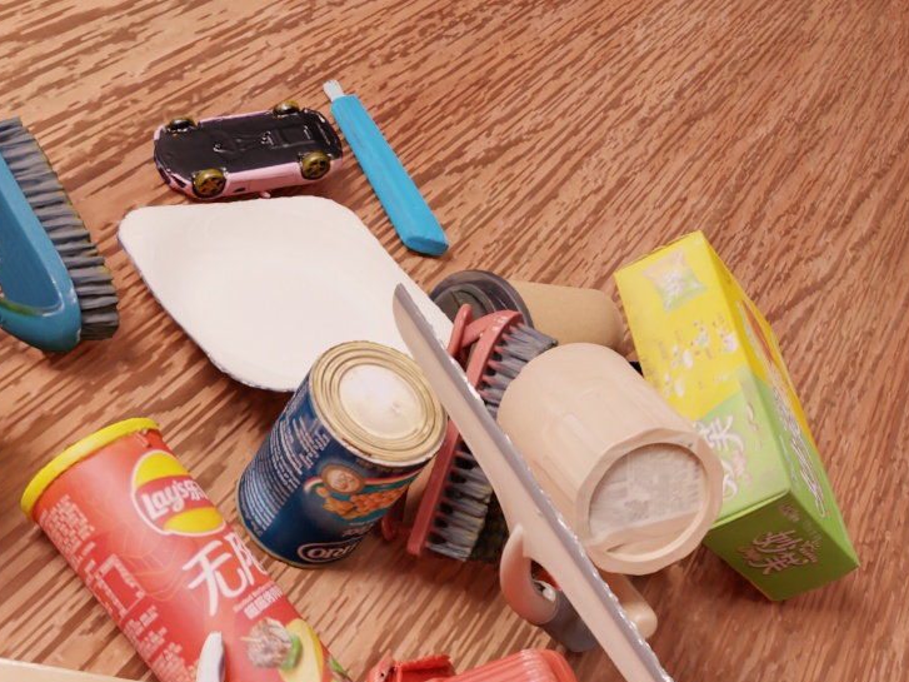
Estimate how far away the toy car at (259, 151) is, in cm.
73.8
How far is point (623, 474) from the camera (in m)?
0.539
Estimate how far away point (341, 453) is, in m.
0.557
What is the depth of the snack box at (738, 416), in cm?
77.7
